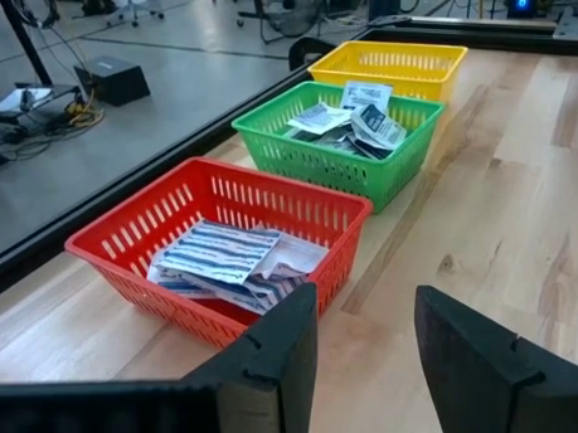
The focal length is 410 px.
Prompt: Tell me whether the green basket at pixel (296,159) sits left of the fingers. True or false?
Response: true

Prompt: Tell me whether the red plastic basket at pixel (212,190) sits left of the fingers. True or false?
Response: true

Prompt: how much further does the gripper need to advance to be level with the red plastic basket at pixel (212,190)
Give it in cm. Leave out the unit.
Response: 20.5

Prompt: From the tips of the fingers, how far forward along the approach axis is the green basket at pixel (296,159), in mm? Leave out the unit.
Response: 237

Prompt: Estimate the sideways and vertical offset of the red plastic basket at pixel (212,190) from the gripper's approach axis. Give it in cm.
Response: 10.2 to the left, then 2.2 down

